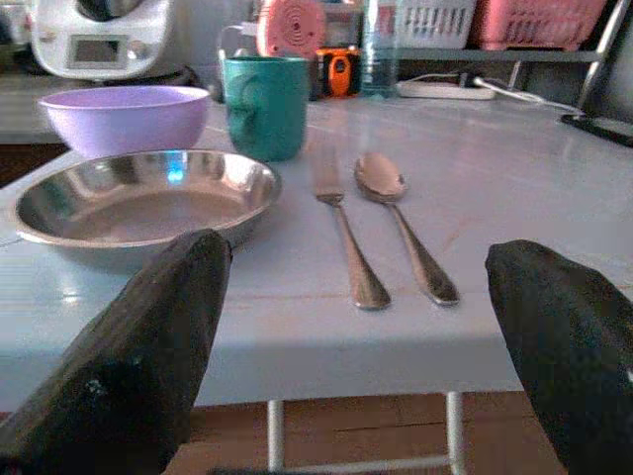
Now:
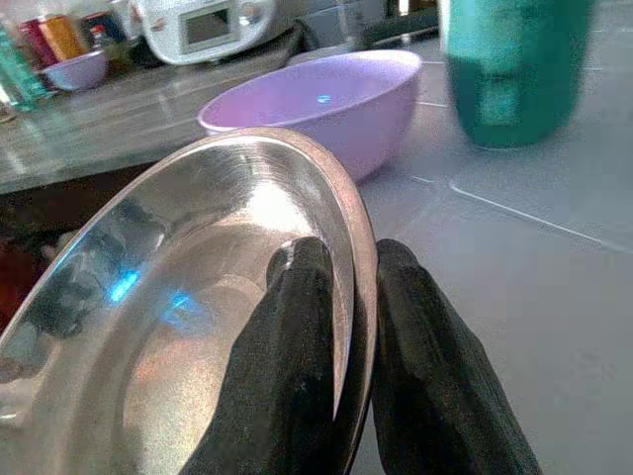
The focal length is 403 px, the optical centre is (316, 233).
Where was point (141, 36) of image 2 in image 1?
[28, 43]
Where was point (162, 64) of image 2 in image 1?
[46, 74]
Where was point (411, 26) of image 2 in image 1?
hidden
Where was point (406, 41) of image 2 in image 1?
hidden
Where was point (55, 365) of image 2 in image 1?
out of view
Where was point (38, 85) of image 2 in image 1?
out of view
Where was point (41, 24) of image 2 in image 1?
out of view
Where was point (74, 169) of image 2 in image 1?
out of view
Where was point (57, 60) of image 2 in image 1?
out of view
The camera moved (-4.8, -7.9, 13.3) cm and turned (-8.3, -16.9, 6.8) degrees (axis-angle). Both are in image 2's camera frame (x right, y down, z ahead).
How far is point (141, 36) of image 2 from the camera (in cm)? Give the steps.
Match in image 1: (28, 43)
Lens distortion: small
With the camera's turn undone = (28, 43) rotated by (8.3, 16.9, -6.8) degrees = (146, 30)
Disparity in y = 30 - 36 = -6 px, too small to triangulate
Depth by eye: about 91.8 cm
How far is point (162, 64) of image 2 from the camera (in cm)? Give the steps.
Match in image 1: (46, 74)
Lens distortion: small
With the camera's turn undone = (46, 74) rotated by (8.3, 16.9, -6.8) degrees = (165, 55)
Disparity in y = 55 - 64 = -9 px, too small to triangulate
Depth by eye: about 88.2 cm
